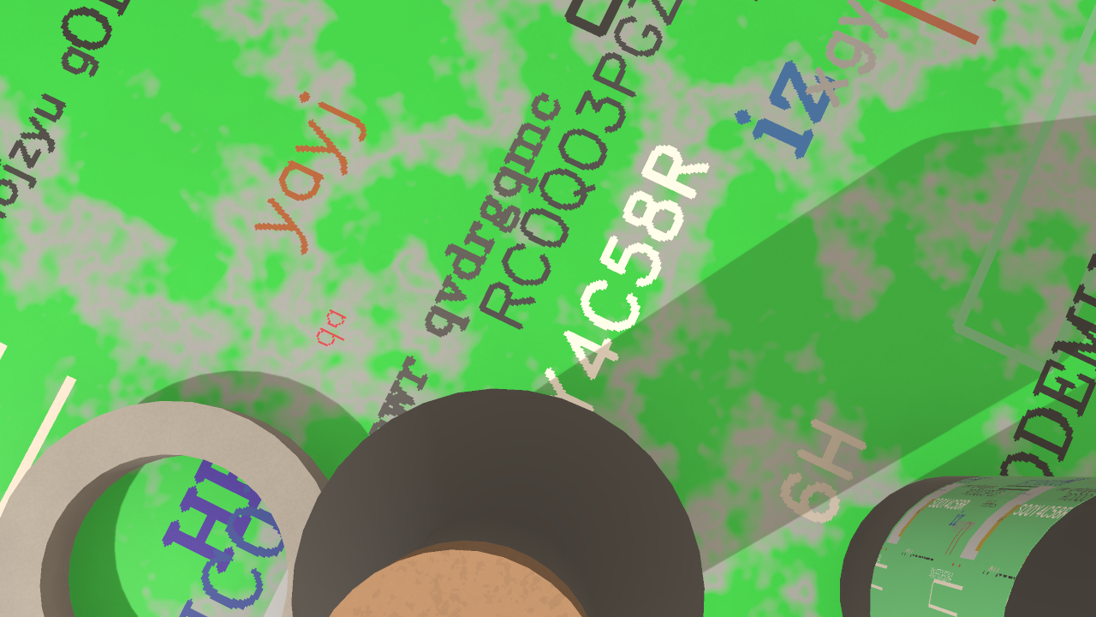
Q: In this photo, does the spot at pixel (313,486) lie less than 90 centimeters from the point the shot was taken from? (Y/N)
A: Y.
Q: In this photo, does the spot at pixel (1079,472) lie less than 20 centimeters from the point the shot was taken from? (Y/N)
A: N.
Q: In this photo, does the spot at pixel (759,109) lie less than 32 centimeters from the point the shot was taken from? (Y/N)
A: N.
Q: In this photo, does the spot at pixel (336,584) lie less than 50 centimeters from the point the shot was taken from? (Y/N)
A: Y.
